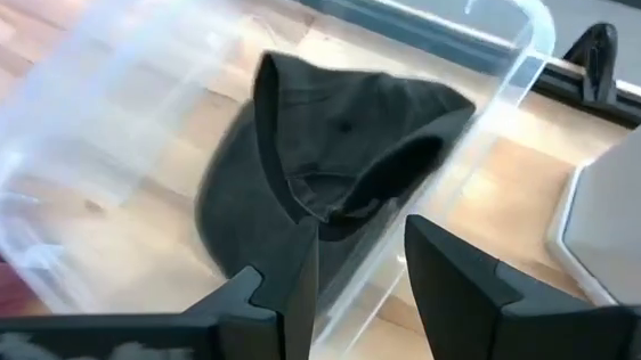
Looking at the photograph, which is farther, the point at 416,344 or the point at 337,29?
the point at 337,29

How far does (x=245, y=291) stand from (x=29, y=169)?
15.78 inches

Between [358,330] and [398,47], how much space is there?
0.845 ft

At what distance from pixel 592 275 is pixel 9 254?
462mm

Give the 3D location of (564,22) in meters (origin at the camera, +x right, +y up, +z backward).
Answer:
(0.904, 0.586, -1.320)

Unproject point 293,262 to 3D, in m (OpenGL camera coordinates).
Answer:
(-0.005, -0.017, -0.075)

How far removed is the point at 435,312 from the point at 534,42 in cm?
15.8

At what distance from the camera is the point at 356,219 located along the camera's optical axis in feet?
0.89

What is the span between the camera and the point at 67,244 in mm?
334

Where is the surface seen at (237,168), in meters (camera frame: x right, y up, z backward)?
(-0.069, 0.010, -0.315)

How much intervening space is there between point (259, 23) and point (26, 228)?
292mm

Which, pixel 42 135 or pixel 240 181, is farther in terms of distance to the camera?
pixel 42 135

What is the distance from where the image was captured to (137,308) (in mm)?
310

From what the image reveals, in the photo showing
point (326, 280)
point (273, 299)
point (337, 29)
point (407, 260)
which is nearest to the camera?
point (273, 299)

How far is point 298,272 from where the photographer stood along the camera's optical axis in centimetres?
7.1

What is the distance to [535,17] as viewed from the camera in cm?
18.0

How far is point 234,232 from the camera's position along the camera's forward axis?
303 millimetres

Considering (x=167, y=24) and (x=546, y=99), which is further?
(x=167, y=24)

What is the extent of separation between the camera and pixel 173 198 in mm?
335

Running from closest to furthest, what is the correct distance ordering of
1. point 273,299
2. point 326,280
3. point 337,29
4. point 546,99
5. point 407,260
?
point 273,299, point 407,260, point 326,280, point 546,99, point 337,29

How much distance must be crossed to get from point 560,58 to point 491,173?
13.8cm

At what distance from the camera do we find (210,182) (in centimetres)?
32.6

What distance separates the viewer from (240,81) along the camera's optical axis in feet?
1.20
